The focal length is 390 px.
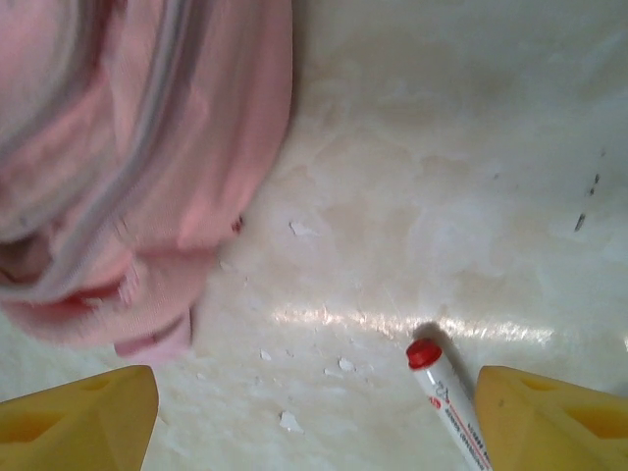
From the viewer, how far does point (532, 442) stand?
0.07 m

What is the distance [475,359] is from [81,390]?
0.15m

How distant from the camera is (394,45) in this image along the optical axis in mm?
150

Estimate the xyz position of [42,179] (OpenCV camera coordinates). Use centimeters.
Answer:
(-10.7, -2.4, 15.0)

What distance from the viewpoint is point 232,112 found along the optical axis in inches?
5.73

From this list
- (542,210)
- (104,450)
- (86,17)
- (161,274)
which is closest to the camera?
(104,450)

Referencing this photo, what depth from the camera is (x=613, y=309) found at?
142 millimetres

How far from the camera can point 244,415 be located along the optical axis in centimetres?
23.5

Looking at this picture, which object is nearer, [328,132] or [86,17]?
[86,17]

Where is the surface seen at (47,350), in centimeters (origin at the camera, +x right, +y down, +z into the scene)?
(-21.6, 9.0, 30.9)

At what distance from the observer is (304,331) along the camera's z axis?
7.93 inches

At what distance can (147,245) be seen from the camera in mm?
160

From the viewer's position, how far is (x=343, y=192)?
0.17m

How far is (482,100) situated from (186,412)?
25.1 cm

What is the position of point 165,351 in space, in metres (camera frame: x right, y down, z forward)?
(-0.092, 0.069, 0.238)

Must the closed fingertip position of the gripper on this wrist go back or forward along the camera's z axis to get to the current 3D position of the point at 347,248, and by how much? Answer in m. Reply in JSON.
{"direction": "forward", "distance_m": 0.087}

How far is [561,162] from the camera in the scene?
0.14 metres

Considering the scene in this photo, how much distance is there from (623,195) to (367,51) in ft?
0.35

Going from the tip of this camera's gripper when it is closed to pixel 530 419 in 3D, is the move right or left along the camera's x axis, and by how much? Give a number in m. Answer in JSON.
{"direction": "right", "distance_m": 0.040}

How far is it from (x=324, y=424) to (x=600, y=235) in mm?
160

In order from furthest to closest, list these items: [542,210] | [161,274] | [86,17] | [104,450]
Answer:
[161,274], [542,210], [86,17], [104,450]

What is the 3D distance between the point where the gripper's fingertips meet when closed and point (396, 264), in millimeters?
90

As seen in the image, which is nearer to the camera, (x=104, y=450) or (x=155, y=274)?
(x=104, y=450)

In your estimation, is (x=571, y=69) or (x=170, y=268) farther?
(x=170, y=268)

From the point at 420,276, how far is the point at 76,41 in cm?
15.4

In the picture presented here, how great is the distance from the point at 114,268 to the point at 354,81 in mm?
128

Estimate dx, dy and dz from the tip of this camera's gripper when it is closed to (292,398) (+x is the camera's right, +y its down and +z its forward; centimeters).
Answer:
(-1.3, 5.4, 12.3)
